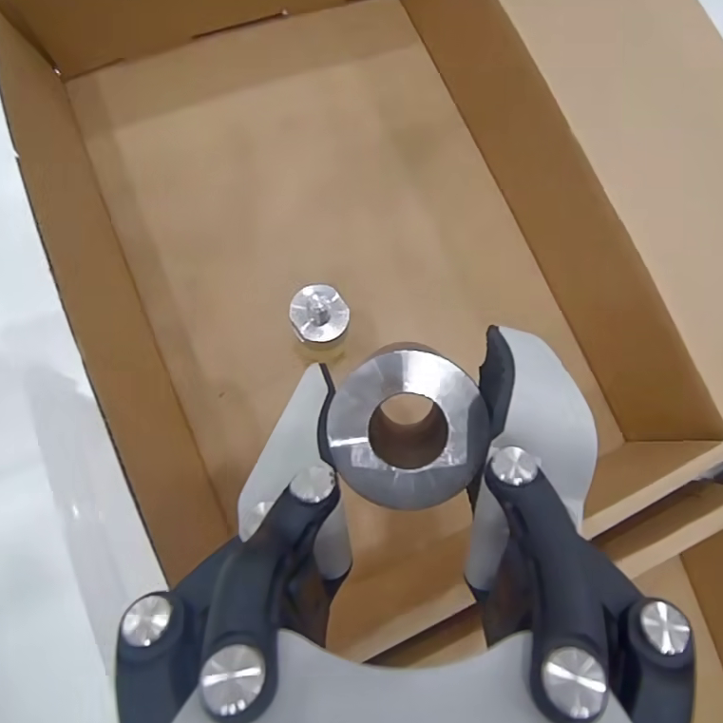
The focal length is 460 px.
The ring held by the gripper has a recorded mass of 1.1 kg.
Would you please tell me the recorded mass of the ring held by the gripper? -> The recorded mass of the ring is 1.1 kg.
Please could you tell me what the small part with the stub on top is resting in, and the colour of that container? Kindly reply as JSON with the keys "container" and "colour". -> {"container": "open cardboard box", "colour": "brown"}
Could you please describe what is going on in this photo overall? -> A two-fingered gripper is holding a thick, shiny ring with a round hole through it. Beyond the ring, a smaller round part with a stub on top stands by itself in an open container.
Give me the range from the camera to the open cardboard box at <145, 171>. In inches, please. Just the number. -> 9.3
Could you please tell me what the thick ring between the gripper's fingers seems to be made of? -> It seems to be made of metal.
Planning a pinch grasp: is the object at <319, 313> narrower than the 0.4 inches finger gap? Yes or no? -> no
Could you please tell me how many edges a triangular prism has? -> Nine edges
